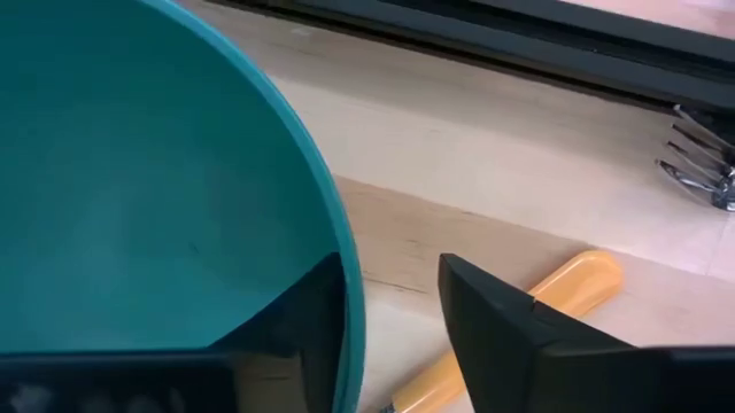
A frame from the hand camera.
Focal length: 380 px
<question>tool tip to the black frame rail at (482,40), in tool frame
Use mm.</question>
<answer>29mm right, 64mm up, 43mm forward</answer>
